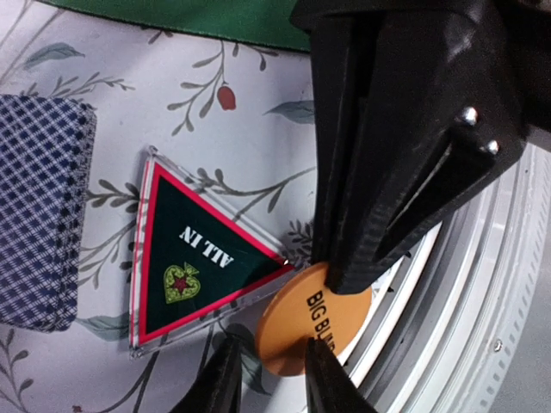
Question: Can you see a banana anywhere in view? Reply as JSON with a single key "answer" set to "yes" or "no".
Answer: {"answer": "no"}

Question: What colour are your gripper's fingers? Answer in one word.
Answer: Black

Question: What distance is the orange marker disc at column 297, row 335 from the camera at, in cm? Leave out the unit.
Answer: 8.8

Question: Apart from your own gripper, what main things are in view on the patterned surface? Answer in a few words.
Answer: Triangular ALL IN marker, round BIG BLIND disc, checked rectangular object

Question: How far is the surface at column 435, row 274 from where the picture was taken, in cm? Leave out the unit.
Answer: 14.9

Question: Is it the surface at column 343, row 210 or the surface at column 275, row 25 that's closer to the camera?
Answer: surface at column 343, row 210

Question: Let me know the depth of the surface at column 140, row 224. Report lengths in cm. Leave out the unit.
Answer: 8.7

